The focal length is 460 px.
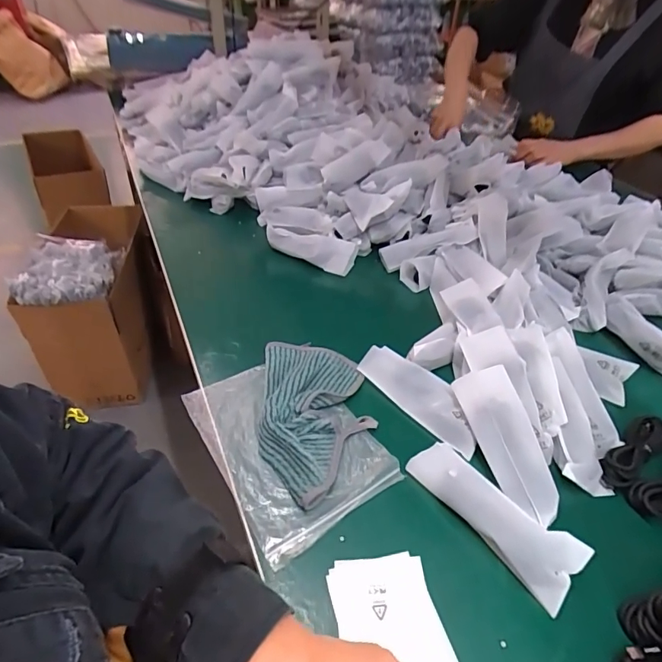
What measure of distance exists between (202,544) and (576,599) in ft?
0.965

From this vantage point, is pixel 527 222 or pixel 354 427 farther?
pixel 527 222

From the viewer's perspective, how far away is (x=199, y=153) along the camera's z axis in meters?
0.891

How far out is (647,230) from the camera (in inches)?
27.89

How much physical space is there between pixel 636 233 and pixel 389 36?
835 mm

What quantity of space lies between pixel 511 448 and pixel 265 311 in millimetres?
688

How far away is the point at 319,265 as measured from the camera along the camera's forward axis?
70.5 centimetres

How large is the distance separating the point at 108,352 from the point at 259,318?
430 mm

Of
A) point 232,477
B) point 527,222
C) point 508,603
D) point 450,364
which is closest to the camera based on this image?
point 508,603

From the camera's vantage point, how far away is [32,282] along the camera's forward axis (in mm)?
1106

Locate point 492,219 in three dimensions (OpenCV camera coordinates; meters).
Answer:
(0.239, -0.164, 0.672)

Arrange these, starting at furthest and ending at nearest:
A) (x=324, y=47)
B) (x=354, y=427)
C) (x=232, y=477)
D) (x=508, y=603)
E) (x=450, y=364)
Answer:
1. (x=324, y=47)
2. (x=450, y=364)
3. (x=354, y=427)
4. (x=232, y=477)
5. (x=508, y=603)

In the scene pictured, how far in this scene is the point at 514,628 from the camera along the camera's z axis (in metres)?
0.347

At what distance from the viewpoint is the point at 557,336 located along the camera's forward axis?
21.40 inches

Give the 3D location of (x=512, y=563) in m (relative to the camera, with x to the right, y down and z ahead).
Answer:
(0.150, 0.192, 0.375)

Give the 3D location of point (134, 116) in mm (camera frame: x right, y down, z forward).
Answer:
(-482, -525, 1117)

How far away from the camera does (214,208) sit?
844mm

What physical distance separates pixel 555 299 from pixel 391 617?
47.0 centimetres

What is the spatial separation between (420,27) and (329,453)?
1226 mm

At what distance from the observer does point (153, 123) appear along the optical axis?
0.958 m

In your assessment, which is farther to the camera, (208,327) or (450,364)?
(208,327)

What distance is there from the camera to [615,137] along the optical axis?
0.940 metres

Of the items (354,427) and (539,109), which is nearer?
(354,427)
